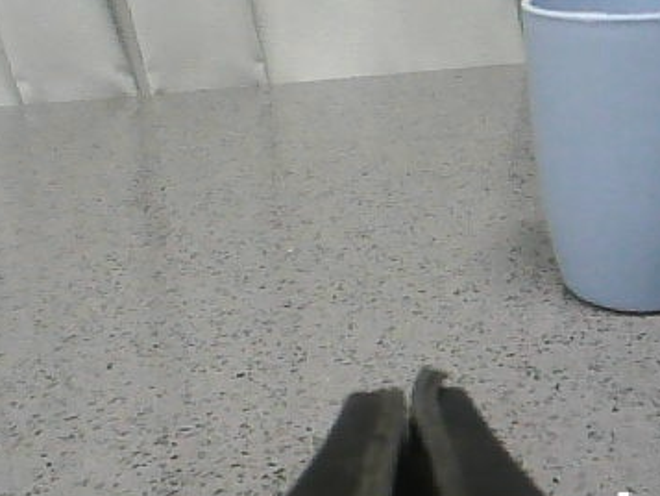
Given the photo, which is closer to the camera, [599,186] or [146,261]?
[599,186]

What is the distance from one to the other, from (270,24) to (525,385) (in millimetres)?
454

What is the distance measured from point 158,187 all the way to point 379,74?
0.798ft

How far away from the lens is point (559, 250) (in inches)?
12.68

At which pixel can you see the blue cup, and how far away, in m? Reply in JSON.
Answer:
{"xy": [644, 141], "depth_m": 0.274}

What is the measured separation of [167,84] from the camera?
0.68 metres

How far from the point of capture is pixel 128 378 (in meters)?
0.31

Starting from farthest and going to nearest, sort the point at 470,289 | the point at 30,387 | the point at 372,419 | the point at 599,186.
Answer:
1. the point at 470,289
2. the point at 30,387
3. the point at 599,186
4. the point at 372,419

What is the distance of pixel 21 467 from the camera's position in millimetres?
272

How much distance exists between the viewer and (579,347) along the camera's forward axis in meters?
0.29

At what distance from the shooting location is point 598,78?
270 millimetres

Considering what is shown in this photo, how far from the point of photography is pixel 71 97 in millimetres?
688

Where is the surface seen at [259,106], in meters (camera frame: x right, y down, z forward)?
(-0.048, -0.096, 0.623)

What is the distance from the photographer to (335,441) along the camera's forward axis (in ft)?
0.34

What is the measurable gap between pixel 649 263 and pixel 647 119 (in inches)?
2.10

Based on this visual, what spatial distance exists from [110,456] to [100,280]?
129 millimetres

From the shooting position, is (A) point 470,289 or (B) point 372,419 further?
(A) point 470,289

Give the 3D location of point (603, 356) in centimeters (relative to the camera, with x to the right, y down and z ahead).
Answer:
(8.8, 3.5, 28.7)
